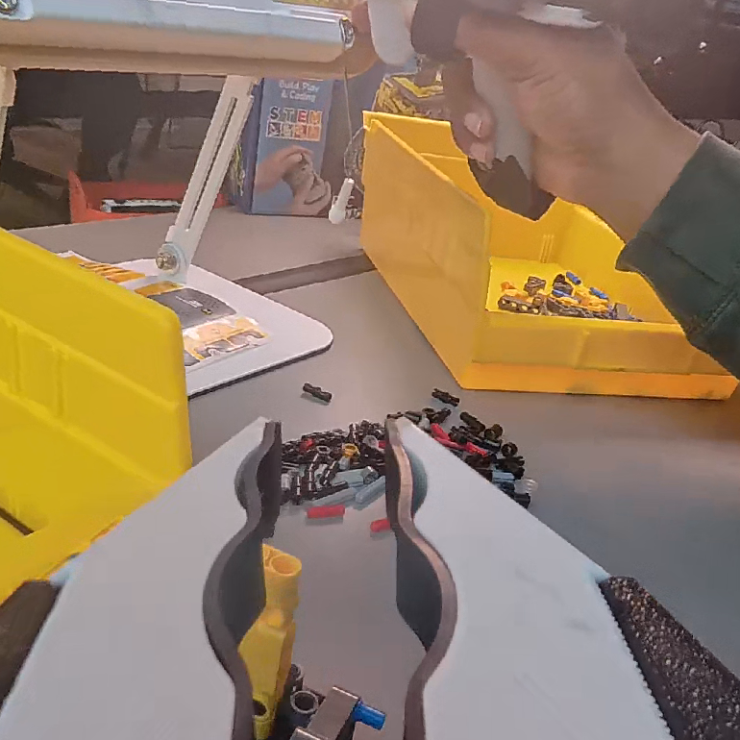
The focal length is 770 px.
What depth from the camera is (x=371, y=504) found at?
1.102ft

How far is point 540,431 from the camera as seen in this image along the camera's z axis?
43.0 centimetres

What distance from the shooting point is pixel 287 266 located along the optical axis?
616 millimetres

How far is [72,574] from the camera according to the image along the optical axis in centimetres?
9.2

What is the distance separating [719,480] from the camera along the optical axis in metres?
0.41

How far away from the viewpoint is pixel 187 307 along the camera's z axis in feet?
1.54

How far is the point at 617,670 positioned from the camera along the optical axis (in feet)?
0.26

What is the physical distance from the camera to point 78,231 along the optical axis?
0.61 meters
